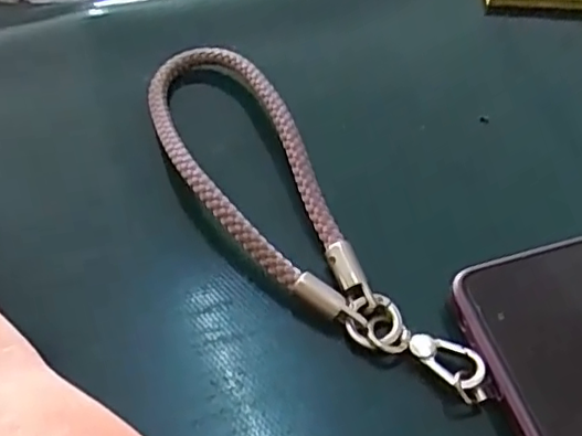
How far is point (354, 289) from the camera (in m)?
0.24
